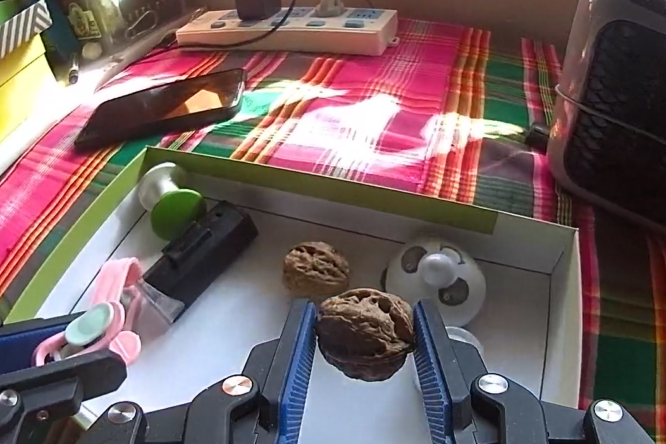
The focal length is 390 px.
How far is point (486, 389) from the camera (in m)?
0.075
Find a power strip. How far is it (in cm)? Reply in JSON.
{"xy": [360, 30], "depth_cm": 33.5}
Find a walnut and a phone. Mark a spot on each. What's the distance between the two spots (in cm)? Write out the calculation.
Walnut: at (363, 326), depth: about 10.4 cm
Phone: at (188, 104), depth: about 28.7 cm
Gap across the image: about 18.4 cm
Depth gap = 28.7 - 10.4 = 18.3 cm
Total distance = sqrt(gap across the image^2 + depth gap^2) = sqrt(18.4^2 + 18.3^2) = 26.0 cm
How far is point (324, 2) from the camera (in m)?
0.362
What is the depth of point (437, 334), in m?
0.098
